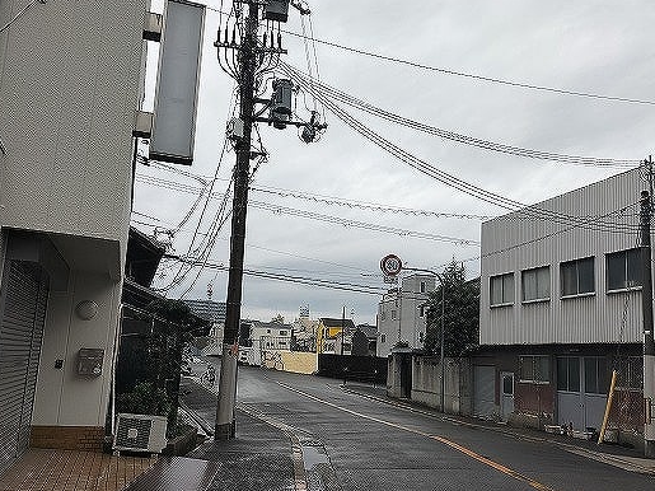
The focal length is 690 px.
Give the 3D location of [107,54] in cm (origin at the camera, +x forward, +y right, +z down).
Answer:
(911, -289, -251)

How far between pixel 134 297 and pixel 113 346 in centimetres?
551

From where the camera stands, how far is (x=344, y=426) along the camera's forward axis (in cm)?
2073

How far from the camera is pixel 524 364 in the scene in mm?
26157

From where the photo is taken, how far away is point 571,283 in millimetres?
23660

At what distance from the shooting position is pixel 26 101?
8.55m

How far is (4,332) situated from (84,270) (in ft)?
10.3

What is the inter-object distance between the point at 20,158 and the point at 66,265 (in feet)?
11.4

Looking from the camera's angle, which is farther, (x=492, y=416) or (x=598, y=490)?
(x=492, y=416)

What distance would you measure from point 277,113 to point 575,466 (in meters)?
11.3

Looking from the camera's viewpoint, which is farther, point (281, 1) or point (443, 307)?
point (443, 307)

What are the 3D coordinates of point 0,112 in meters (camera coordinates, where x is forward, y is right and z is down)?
(8.43, -3.96, -1.61)

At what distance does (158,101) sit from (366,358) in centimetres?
5258

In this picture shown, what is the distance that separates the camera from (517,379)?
26429mm

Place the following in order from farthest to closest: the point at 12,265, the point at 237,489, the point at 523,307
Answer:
the point at 523,307 → the point at 237,489 → the point at 12,265

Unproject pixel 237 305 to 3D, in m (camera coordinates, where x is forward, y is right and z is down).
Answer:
(17.88, -2.35, 1.58)

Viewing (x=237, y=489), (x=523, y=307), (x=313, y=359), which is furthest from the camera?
(x=313, y=359)

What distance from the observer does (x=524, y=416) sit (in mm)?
25620

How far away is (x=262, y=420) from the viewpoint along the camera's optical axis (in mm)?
22148

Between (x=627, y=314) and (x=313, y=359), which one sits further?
(x=313, y=359)

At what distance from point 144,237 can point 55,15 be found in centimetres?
1022

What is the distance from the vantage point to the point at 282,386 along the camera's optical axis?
4179 cm

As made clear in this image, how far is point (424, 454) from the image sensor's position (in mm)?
14913
